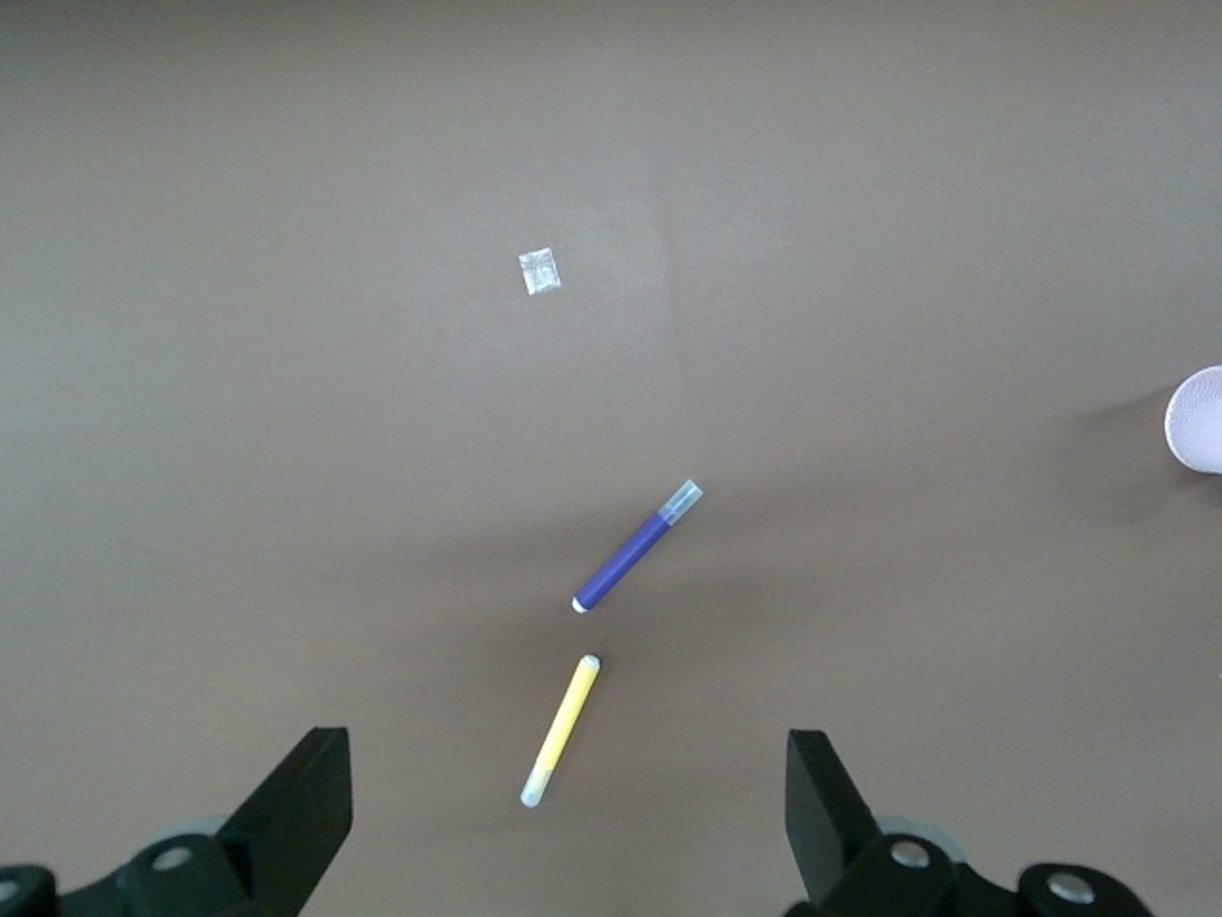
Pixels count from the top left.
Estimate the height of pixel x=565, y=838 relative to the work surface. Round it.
It's 0 centimeters up.
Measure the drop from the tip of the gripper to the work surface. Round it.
The tips are 40 centimeters up.
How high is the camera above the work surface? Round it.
It's 56 centimeters up.
